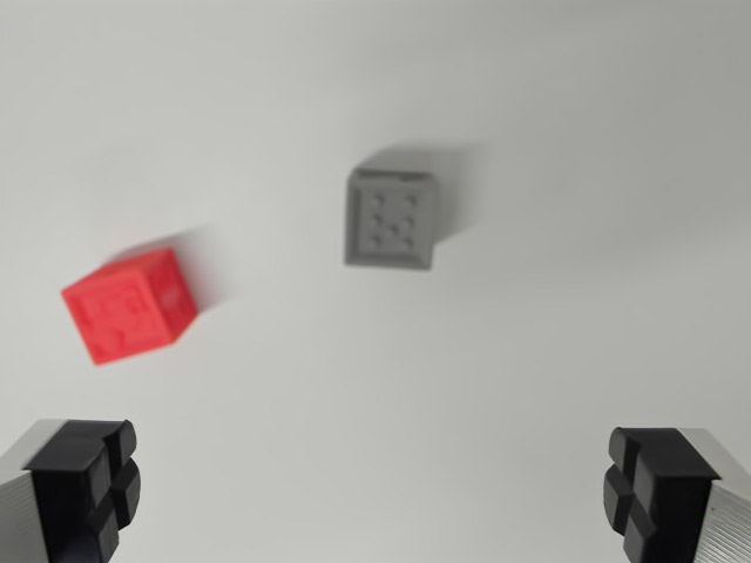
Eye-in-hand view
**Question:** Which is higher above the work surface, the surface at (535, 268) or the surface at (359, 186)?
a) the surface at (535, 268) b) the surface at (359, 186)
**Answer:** b) the surface at (359, 186)

